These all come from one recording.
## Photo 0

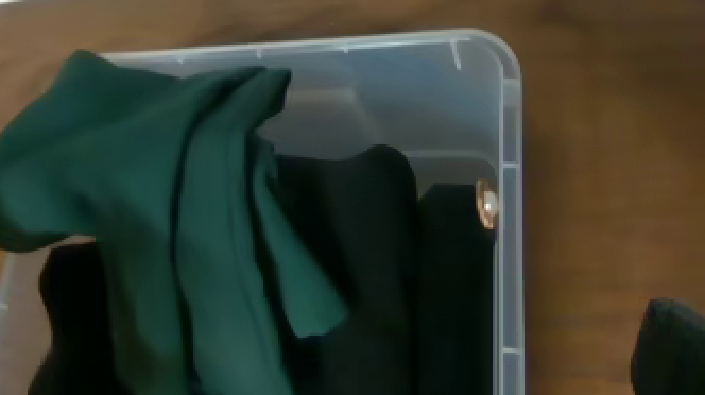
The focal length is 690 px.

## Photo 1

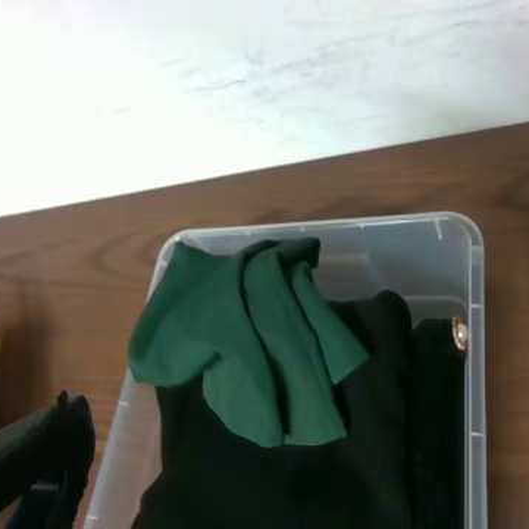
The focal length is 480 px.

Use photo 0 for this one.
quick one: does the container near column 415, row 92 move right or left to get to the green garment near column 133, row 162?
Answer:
left
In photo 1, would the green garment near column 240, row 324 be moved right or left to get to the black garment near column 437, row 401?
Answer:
right
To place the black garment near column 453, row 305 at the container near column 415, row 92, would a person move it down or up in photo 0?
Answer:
up
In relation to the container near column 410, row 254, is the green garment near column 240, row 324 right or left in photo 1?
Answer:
left
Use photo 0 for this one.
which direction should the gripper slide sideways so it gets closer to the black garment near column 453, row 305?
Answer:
right
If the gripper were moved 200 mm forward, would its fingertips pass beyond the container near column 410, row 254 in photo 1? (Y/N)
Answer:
N
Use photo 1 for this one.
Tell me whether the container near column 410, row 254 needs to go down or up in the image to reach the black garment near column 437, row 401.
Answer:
down
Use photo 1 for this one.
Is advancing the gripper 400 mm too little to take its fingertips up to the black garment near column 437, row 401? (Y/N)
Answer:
N
